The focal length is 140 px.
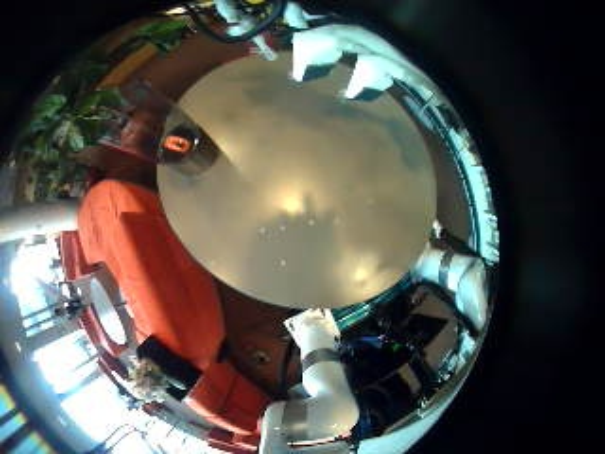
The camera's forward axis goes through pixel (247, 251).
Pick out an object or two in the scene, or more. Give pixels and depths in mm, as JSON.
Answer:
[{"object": "round desk", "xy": [303, 190], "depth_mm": 280}]

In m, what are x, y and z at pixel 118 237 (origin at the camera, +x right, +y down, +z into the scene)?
(-0.720, -0.082, 0.623)

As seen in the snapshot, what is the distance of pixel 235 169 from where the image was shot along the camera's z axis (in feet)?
1.02

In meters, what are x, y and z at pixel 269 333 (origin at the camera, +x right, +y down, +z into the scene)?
(0.211, 0.734, 1.147)

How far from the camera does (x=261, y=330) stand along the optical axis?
1.16 metres

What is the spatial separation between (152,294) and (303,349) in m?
0.69

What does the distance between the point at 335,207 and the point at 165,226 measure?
0.99 metres

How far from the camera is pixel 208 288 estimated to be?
3.383ft

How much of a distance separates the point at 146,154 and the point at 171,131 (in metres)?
0.09

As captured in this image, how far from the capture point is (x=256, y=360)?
122.7cm

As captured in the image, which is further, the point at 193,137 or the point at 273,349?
the point at 273,349

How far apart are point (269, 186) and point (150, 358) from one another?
3.075 ft

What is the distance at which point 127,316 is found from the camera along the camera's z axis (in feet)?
4.27

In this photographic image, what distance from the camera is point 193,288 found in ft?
2.90

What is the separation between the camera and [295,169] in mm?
276

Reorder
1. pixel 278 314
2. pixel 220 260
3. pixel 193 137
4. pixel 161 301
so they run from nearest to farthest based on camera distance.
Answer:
pixel 193 137 → pixel 220 260 → pixel 161 301 → pixel 278 314

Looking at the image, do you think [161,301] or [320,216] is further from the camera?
[161,301]

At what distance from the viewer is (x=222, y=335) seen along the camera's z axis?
1.06 m
